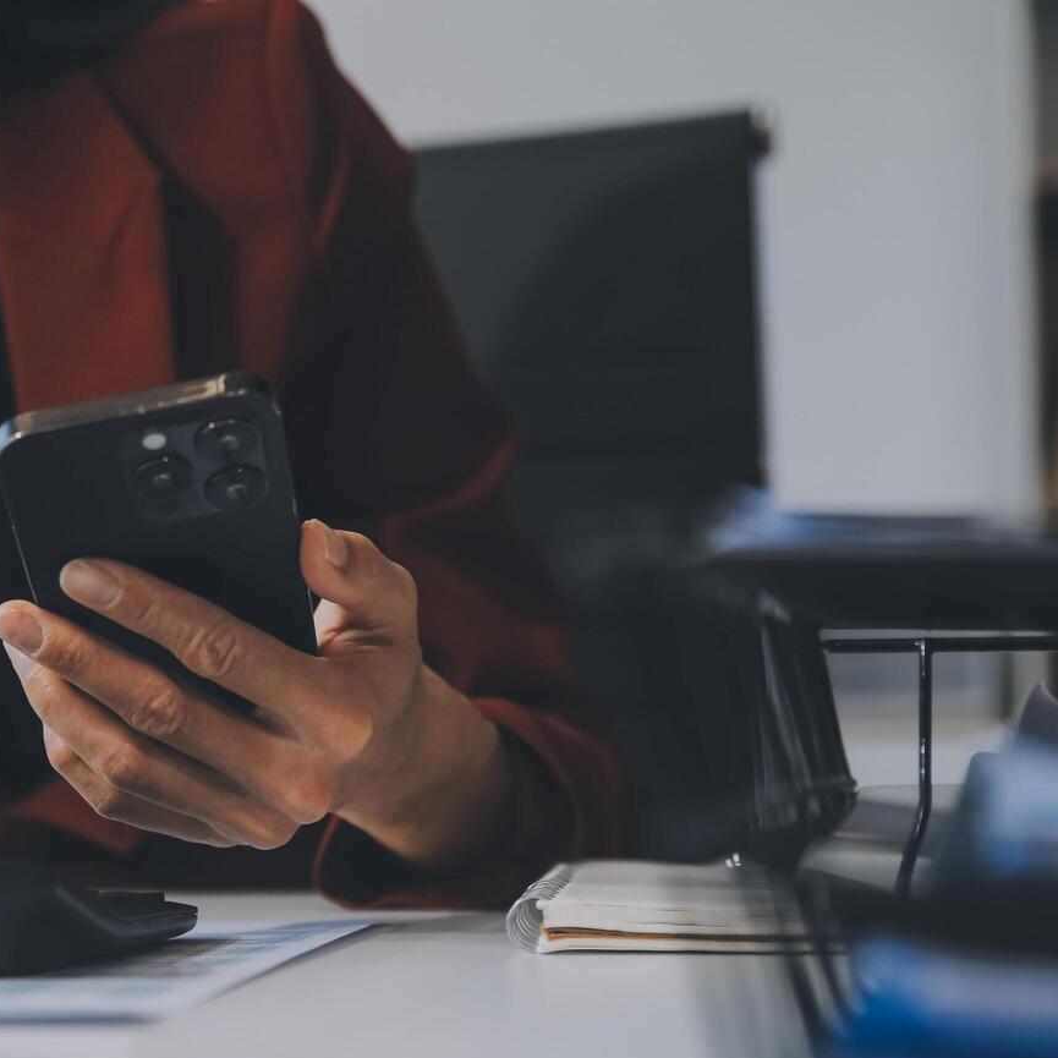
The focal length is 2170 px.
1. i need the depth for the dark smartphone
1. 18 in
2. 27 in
2
